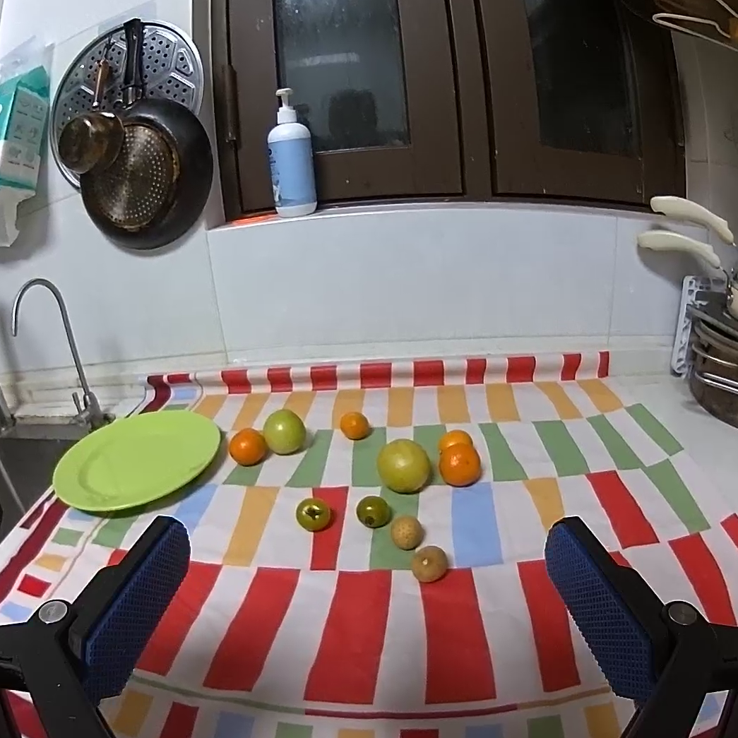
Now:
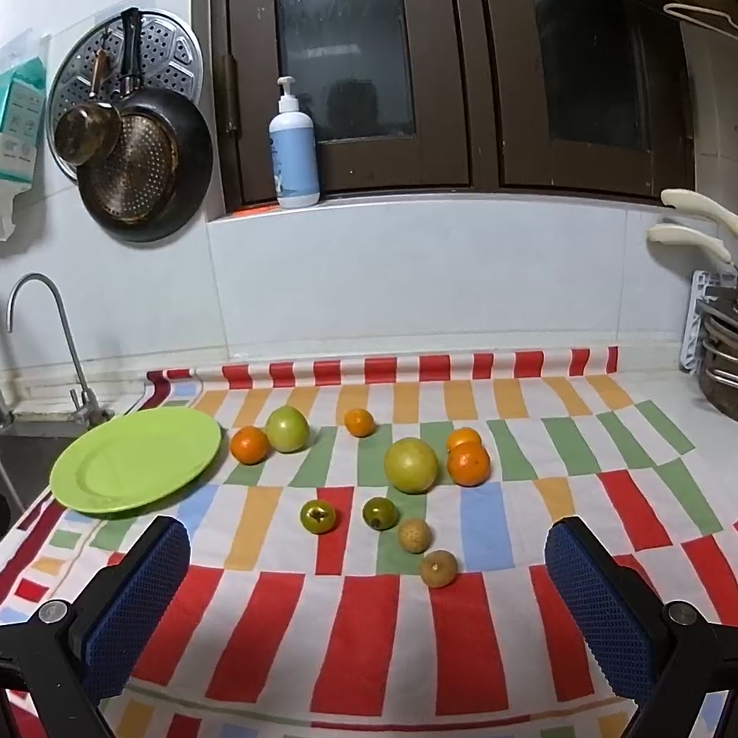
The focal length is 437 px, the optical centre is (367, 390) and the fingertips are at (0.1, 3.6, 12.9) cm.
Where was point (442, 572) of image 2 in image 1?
[432, 566]
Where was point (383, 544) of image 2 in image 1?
[376, 540]
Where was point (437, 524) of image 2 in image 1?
[428, 521]
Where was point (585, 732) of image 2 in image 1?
[572, 722]
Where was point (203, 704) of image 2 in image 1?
[201, 693]
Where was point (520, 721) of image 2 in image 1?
[507, 710]
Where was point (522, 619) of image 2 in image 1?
[511, 612]
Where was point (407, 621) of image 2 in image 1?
[398, 613]
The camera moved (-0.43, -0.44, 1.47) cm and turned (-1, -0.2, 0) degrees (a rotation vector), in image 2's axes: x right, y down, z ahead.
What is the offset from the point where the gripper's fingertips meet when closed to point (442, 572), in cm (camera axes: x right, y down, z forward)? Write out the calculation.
Match in image 1: (432, 566)
Lens distortion: small
Without the rotation = (432, 566) rotated by (1, 0.2, 0) degrees = (433, 557)
Parallax in y = 557 - 572 = -15 px
Pixels from centre = 557 - 390 = 167 px
Depth = (focal length · move down - pixels from centre · move ahead) / parallax = (437 · (-0.44) - 167 · 1.47) / (-15) = (-192.28 - 245.49) / (-15) = -437.77 / (-15) = 29.2 cm
Right of the camera ≈ 5.4 cm
Down from the camera ≈ 13.1 cm
Offset = (right, down, depth) - fingertips = (5.4, 13.1, 29.2) - (0.1, 3.6, 12.9) = (5.3, 9.5, 16.3) cm
Is that point where the fingertips would close? no
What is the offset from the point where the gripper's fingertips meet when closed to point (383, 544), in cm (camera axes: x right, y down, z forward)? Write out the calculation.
Match in image 1: (376, 540)
Lens distortion: small
Without the rotation = (376, 540) rotated by (1, 0.2, 0) degrees = (377, 532)
Parallax in y = 532 - 544 = -12 px
Pixels from centre = 532 - 390 = 142 px
Depth = (focal length · move down - pixels from centre · move ahead) / parallax = (437 · (-0.44) - 142 · 1.47) / (-12) = (-192.28 - 208.74) / (-12) = -401.02 / (-12) = 33.4 cm
Right of the camera ≈ 1.3 cm
Down from the camera ≈ 12.3 cm
Offset = (right, down, depth) - fingertips = (1.3, 12.3, 33.4) - (0.1, 3.6, 12.9) = (1.2, 8.7, 20.5) cm
Is that point where the fingertips would close? no
